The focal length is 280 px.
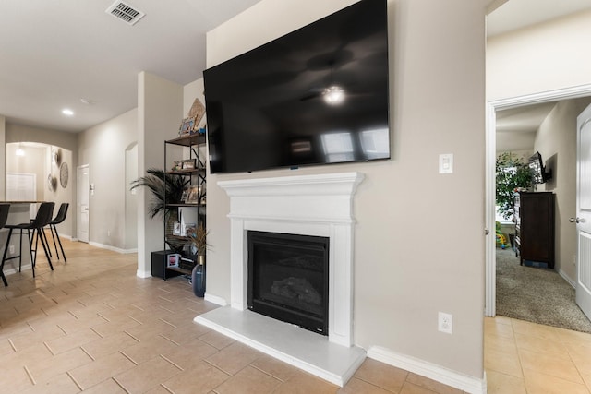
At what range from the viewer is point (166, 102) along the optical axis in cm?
394

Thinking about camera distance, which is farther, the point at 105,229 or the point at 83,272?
the point at 105,229

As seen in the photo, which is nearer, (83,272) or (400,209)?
(400,209)

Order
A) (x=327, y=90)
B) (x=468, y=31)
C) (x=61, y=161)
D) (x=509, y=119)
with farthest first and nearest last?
1. (x=61, y=161)
2. (x=509, y=119)
3. (x=327, y=90)
4. (x=468, y=31)

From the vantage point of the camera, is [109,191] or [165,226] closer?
[165,226]

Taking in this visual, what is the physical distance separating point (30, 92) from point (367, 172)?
5362mm

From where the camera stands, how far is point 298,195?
2090 mm

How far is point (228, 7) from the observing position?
2480mm

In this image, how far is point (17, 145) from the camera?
26.3ft

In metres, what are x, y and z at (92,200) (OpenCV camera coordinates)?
(-4.56, 0.08, 6.37)

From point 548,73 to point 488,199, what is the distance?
112 cm

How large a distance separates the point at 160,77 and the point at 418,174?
12.0 feet

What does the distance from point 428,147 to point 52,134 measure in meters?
8.09

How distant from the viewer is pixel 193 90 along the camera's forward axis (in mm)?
4020

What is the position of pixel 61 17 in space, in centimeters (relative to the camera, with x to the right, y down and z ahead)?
(-212, -163, 256)

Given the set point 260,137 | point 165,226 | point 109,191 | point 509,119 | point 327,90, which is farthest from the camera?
point 109,191

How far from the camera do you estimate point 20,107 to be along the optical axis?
16.3 feet

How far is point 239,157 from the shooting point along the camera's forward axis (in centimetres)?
245

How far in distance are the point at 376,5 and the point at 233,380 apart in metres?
2.33

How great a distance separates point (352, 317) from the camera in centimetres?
189

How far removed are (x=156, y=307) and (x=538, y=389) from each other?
2869 mm

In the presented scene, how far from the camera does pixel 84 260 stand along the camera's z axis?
4746 millimetres

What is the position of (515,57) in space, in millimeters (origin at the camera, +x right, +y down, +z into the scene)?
(1917, -1213, 2463)
